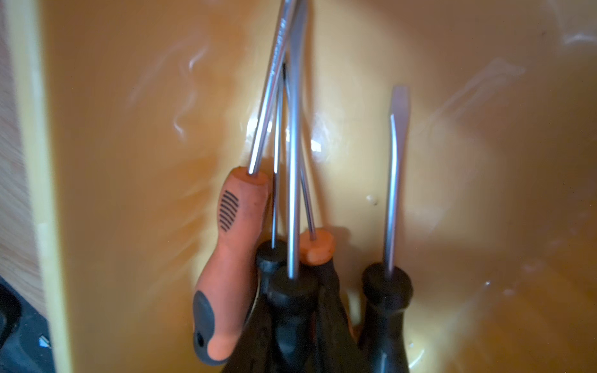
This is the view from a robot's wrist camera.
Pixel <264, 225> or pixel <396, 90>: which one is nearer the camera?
pixel <396, 90>
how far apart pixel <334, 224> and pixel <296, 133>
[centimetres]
4.0
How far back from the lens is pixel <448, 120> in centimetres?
7.8
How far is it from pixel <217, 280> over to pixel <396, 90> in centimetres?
9.6
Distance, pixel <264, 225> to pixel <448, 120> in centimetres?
8.2
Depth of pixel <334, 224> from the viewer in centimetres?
9.5
